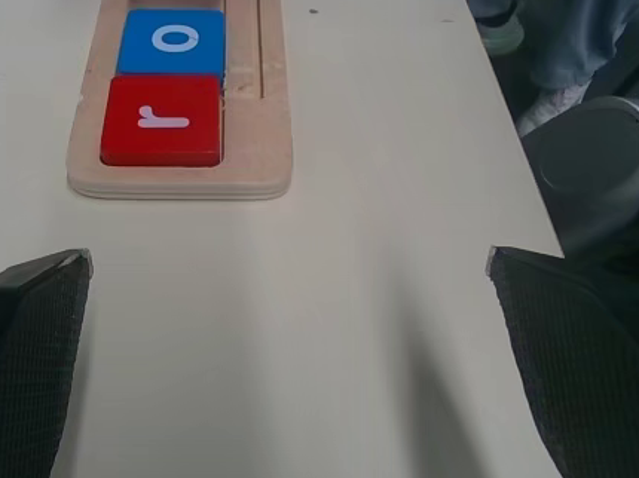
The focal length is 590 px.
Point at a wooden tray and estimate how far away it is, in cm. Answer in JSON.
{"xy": [254, 167], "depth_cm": 17.8}
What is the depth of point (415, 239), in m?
0.171
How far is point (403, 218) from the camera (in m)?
0.175
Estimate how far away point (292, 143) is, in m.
0.192
